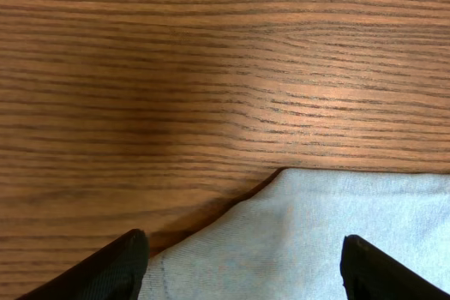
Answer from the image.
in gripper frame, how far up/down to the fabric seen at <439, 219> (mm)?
26 millimeters down
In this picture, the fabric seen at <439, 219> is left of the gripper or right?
Right
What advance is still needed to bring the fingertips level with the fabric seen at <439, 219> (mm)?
42 millimeters
